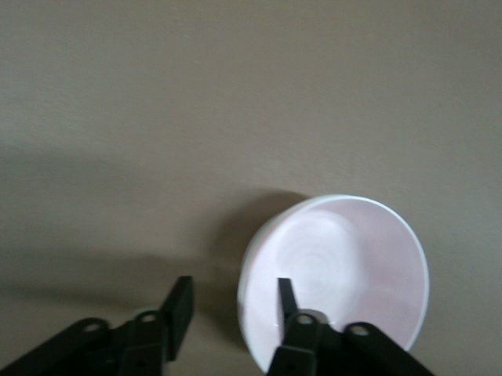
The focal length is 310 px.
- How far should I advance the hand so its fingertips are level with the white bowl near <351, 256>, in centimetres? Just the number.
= 5.0
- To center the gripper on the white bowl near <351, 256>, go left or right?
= right
